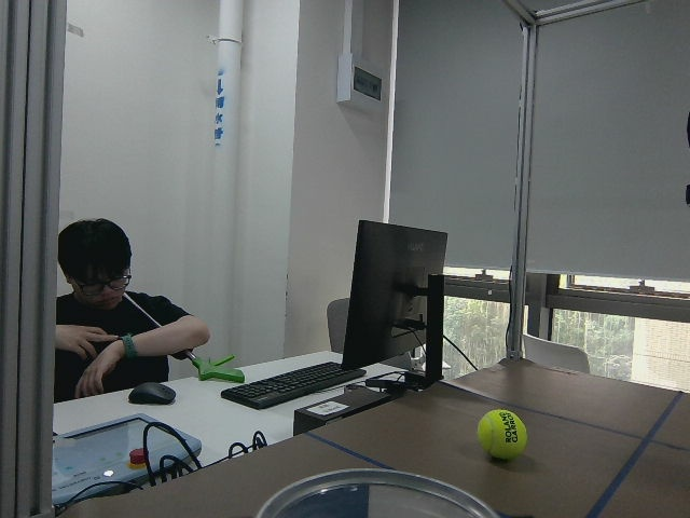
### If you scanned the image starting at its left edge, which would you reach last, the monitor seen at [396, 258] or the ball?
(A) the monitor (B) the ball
(B)

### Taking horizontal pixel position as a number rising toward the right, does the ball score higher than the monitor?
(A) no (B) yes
(B)

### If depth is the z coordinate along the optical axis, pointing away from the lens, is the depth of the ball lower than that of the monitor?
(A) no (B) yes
(B)

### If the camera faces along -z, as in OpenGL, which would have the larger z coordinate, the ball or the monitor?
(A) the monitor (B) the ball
(B)

